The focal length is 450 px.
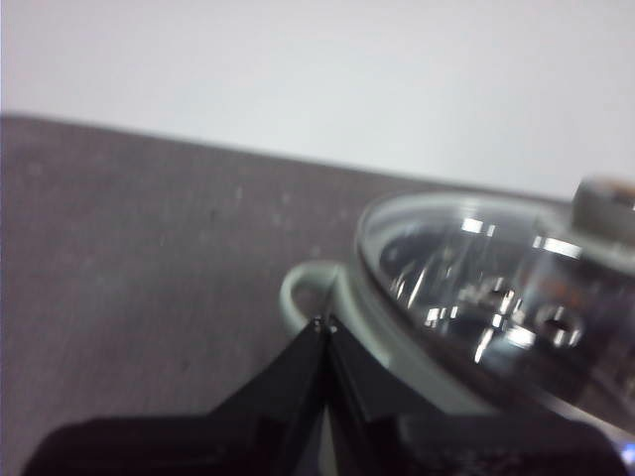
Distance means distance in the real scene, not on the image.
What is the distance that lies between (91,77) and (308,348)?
71.5cm

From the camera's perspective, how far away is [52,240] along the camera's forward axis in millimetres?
415

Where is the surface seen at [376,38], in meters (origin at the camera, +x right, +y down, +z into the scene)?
(0.081, -0.317, 0.715)

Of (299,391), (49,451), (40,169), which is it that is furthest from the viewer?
(40,169)

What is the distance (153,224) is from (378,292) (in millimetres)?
352

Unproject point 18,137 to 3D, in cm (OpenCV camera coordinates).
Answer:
(-41.1, -13.6, 60.6)

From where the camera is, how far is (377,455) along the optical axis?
6.6cm

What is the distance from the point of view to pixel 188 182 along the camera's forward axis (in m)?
0.59

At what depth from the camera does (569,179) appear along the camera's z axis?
2.888ft

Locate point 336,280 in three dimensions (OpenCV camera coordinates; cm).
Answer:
(0.6, 2.1, 22.7)

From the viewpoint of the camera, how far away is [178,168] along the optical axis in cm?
63.2

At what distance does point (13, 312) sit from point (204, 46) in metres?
0.50

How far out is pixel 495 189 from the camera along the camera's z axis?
0.87 metres

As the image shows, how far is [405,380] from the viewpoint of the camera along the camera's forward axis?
0.17m

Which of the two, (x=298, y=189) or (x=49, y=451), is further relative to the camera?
(x=298, y=189)

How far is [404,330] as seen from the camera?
177 mm

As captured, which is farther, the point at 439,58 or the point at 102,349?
the point at 439,58

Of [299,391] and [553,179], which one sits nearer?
[299,391]

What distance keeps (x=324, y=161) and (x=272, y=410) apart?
738mm

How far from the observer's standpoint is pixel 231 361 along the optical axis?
331mm

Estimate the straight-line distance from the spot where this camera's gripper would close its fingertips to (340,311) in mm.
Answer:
80

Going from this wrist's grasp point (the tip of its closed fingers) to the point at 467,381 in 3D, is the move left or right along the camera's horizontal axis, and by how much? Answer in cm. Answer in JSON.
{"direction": "right", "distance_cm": 4.8}

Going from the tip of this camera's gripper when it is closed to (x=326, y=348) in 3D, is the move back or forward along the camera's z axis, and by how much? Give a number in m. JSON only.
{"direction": "back", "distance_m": 0.022}

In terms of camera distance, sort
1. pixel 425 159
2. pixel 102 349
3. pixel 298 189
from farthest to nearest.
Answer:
pixel 425 159
pixel 298 189
pixel 102 349

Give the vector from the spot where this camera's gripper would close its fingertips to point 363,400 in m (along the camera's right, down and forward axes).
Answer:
(0.007, 0.003, -0.049)

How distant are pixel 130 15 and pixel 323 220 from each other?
0.41 metres
